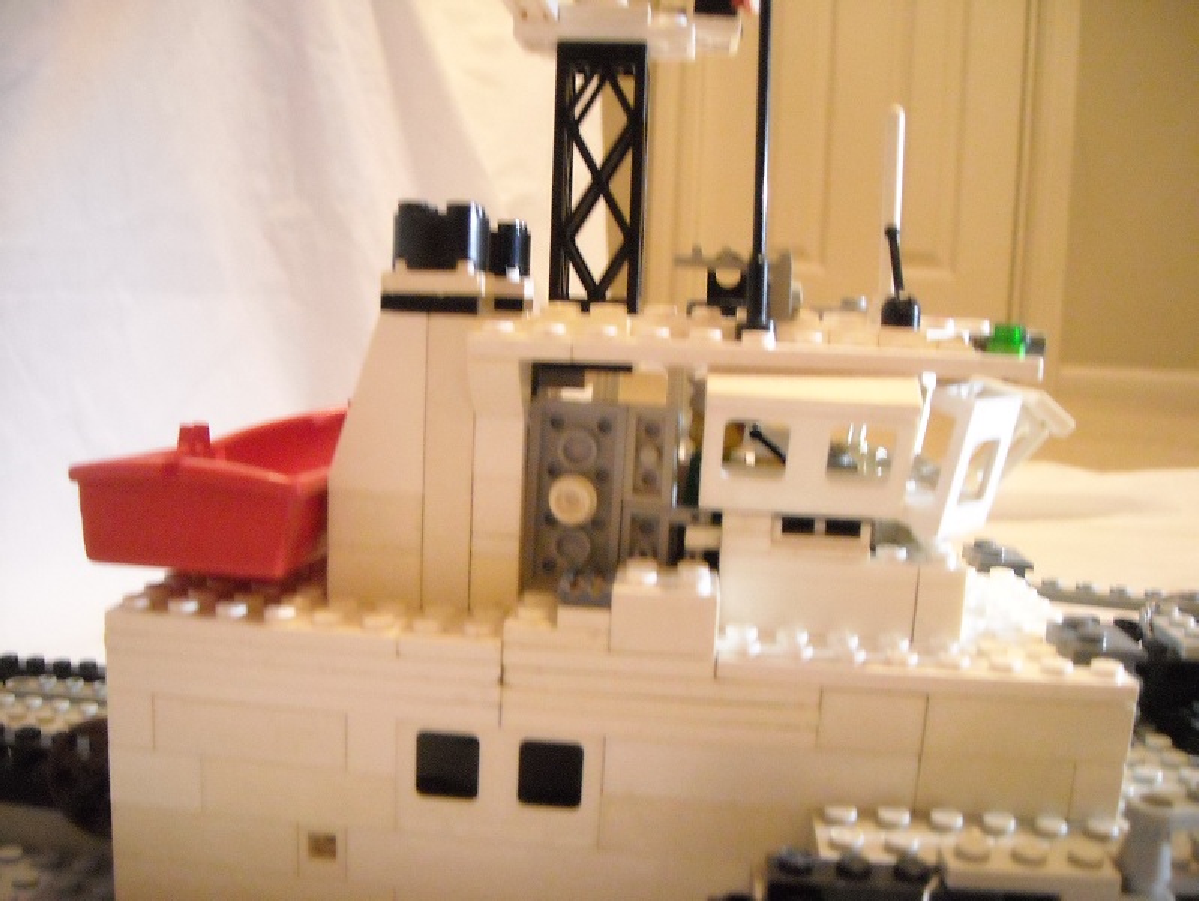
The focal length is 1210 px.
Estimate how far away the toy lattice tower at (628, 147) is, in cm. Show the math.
Endpoints: (596, 42), (588, 308)
Real size ≈ 4.9 cm
Size in pixels = √((596 − 588)² + (308 − 42)²) = 266 px
Depth = focal length × real size / size in pixels = 1210 × 4.9 / 266 = 22.3 cm
